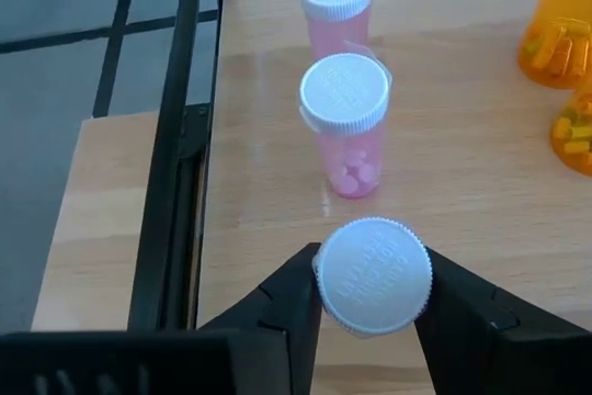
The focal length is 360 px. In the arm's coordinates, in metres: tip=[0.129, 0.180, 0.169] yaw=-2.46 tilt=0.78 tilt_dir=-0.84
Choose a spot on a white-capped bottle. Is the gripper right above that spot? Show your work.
White-capped bottle: at (371, 275)
Where the gripper would land: (362, 263)
Offset right in the image ≈ 0.001 m
Offset up in the image ≈ -0.010 m
Image right, in the arm's axes = (cos(yaw), sin(yaw)) = (cos(-2.46), sin(-2.46)) = (-0.777, -0.630)
Image up, in the arm's axes = (-sin(yaw), cos(yaw)) = (0.630, -0.777)
Move = offset right × image right + offset up × image up = 0.001 × (-0.777, -0.630) + (-0.010) × (0.630, -0.777) = (-0.007, 0.007) m
Target = tip + move = (0.129, 0.180) + (-0.007, 0.007) = (0.122, 0.187) m
Distance to move = √((-0.007)² + 0.007²) = 0.010 m
Lined up (within 0.02 m)? 0.010 < 0.02, so yes
